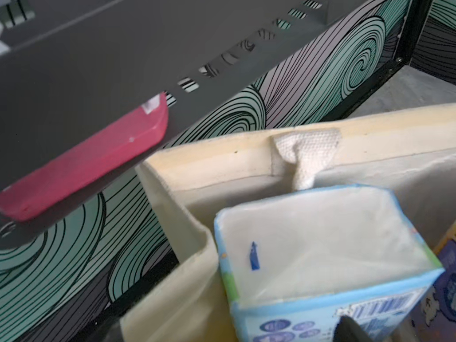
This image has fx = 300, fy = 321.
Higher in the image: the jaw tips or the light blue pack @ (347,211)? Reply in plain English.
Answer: In the image, the light blue pack @ (347,211) appears higher than the jaw tips.
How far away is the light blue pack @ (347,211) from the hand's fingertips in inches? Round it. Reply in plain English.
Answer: The distance from the fingertips to the light blue pack is 4 inches.
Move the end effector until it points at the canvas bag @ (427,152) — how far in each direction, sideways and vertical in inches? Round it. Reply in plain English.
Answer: The in-plane displacement between the gripper axis and the canvas bag amounts to 5 inches to the right and 0 inches up.
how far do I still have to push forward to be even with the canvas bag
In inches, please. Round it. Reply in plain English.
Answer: Looking down the gripper's axis, the fingertips are behind the canvas bag by 4 inches.
